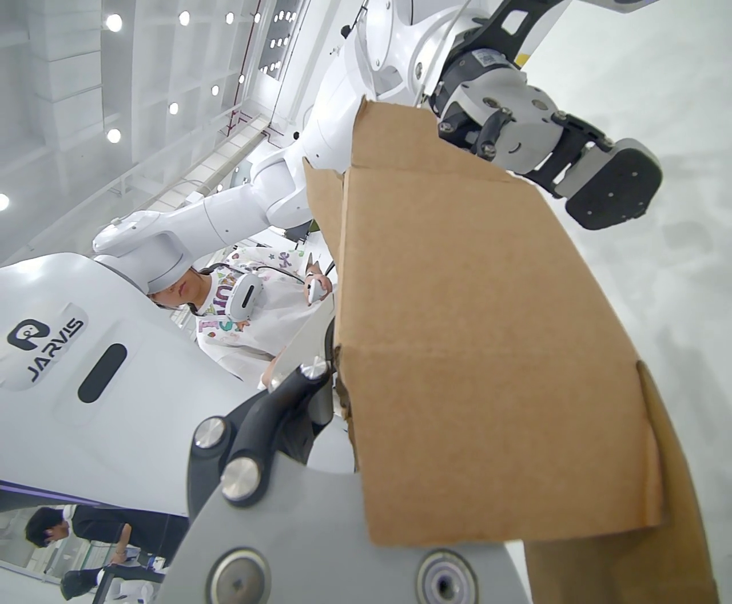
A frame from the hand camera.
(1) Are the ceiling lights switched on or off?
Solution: The ceiling lights are switched on.
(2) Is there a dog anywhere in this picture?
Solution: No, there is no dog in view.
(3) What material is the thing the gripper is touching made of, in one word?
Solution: Cardboard
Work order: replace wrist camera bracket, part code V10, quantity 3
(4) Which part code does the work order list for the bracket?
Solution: The work order lists part code V10.
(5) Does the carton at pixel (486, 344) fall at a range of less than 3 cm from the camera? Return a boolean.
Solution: False
